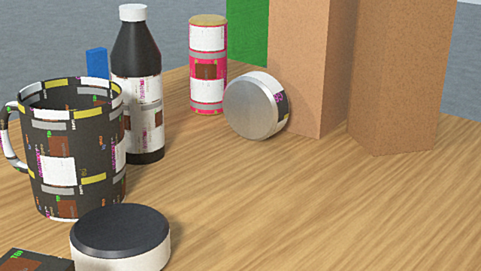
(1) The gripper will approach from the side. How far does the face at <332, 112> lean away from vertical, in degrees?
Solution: 0 deg
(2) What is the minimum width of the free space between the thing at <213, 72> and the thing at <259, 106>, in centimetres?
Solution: 4.0 cm
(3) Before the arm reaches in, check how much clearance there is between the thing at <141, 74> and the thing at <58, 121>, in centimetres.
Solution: 3.9 cm
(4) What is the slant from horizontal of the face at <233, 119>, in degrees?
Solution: 90 deg
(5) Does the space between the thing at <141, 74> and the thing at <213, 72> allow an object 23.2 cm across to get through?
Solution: nope
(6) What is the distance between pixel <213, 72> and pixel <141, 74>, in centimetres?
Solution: 17.3 cm
